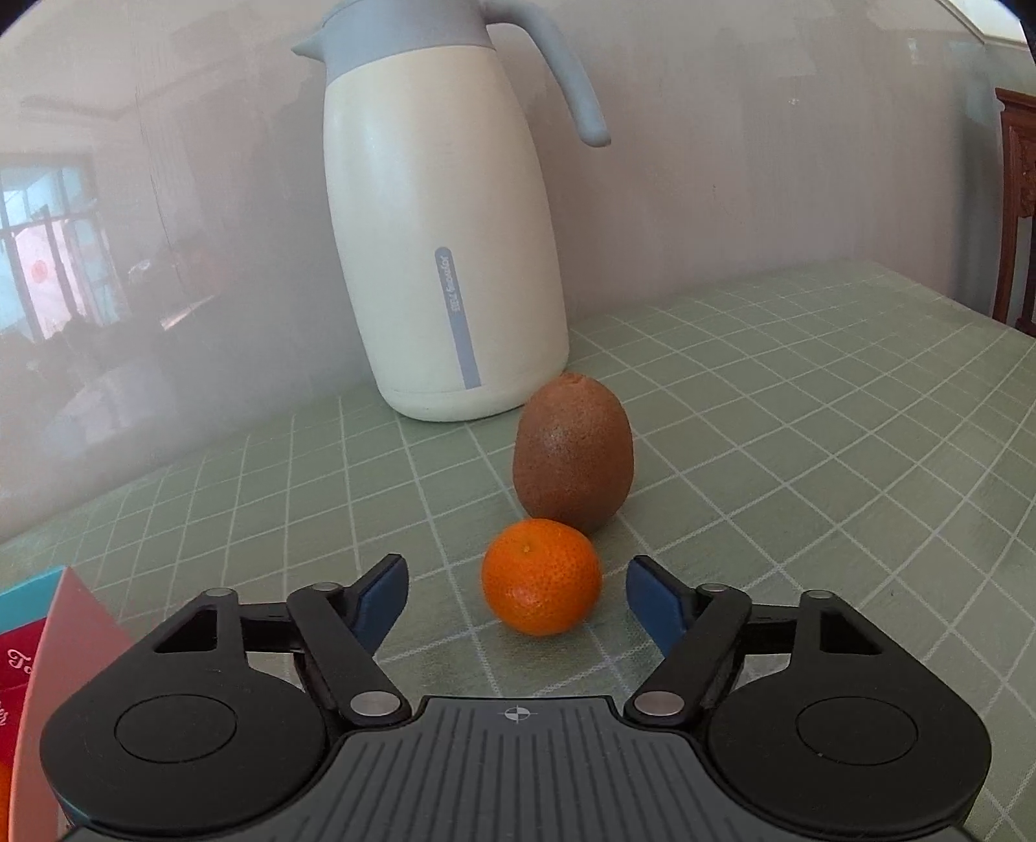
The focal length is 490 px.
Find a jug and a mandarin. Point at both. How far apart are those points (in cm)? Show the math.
Jug: at (440, 258), depth ≈ 22.4 cm
Mandarin: at (540, 576), depth ≈ 13.8 cm
Difference in the image plane ≈ 13.8 cm
Depth difference = 22.4 - 13.8 = 8.6 cm
Total distance = √(difference in the image plane² + depth difference²) = √(13.8² + 8.6²) = 16.3 cm
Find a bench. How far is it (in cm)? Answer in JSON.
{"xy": [809, 453], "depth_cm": 20.4}
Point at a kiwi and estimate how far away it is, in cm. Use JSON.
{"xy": [574, 449], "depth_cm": 16.4}
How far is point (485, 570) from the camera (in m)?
0.149
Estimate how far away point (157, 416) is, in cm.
31.7
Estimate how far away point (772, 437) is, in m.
0.218
